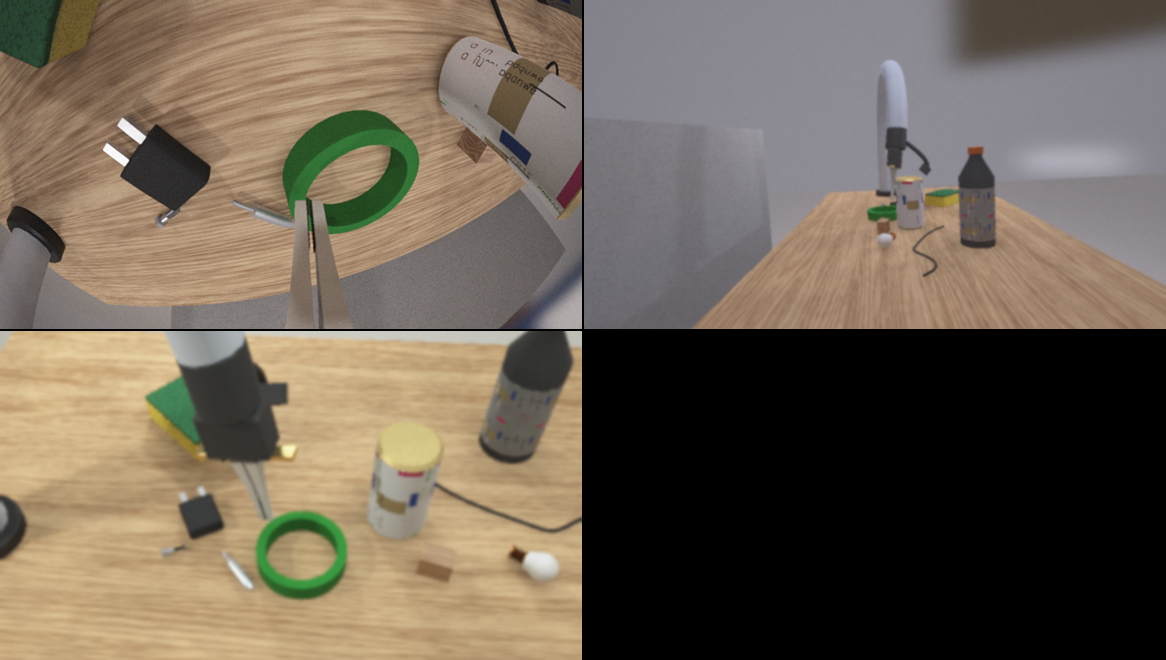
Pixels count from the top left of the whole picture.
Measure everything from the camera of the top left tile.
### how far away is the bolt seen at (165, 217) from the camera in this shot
0.148 m

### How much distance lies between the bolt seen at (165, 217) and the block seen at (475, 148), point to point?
0.267 m

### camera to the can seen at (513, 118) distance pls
0.071 m

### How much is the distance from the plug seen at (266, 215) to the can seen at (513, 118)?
0.171 m

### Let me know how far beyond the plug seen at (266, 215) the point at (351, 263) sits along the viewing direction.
0.120 m

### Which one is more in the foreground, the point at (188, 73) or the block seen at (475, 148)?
The point at (188, 73)

